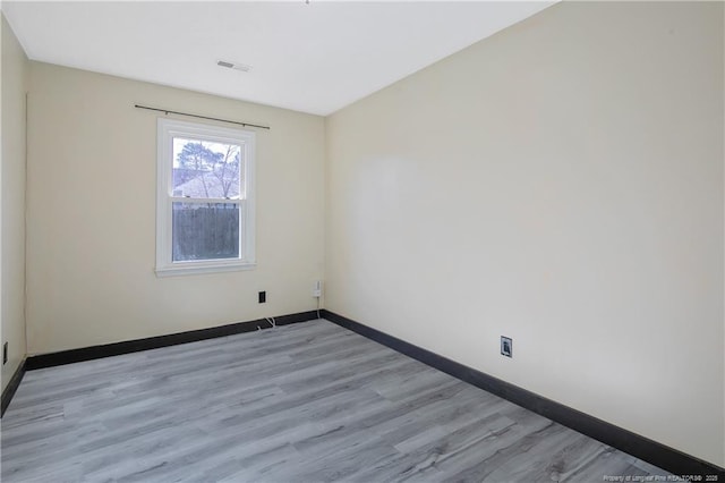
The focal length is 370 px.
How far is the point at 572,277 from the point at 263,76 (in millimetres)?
2762

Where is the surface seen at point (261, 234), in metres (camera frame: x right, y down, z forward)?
(-1.08, -0.08, 3.93)

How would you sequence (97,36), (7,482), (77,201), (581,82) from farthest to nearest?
(77,201), (97,36), (581,82), (7,482)

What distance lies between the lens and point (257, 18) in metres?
2.25

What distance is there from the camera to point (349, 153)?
3924 mm

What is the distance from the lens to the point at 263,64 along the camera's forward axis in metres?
2.86

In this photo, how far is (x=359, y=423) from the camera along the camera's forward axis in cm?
211

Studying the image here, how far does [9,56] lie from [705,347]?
13.4 feet

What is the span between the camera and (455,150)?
2.71 m

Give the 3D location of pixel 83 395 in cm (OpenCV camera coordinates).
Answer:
(-184, 101, 244)

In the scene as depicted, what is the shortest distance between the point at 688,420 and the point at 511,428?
0.78 meters

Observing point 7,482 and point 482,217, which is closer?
point 7,482

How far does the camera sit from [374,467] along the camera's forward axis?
1.73 meters

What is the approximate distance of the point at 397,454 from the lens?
1836mm

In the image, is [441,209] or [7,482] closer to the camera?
[7,482]

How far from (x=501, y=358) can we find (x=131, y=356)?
2.96 metres

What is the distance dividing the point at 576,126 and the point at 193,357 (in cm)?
325

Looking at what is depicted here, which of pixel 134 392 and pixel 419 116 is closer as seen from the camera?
pixel 134 392

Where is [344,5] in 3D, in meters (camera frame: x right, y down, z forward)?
(-0.10, -1.35, 2.11)

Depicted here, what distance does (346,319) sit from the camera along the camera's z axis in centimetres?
400

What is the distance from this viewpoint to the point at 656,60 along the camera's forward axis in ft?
5.63

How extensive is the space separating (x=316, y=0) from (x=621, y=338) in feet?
7.95

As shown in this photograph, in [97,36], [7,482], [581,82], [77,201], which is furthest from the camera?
[77,201]
